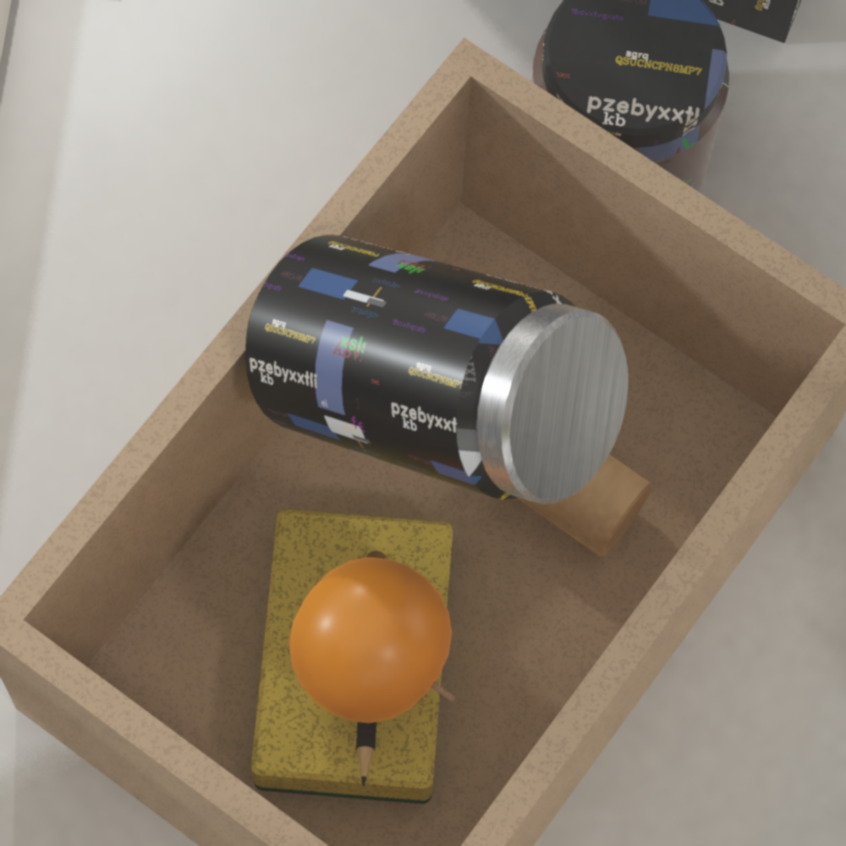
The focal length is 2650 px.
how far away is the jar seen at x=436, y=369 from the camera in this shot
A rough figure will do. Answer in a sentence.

The range from the camera to the jar seen at x=436, y=369 is 92 cm.

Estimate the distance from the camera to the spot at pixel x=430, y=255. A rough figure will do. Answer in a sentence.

The camera is separated from the spot at pixel x=430, y=255 by 114 cm.

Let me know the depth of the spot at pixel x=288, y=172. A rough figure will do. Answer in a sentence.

Along the camera's viewing axis, the spot at pixel x=288, y=172 is 115 cm out.

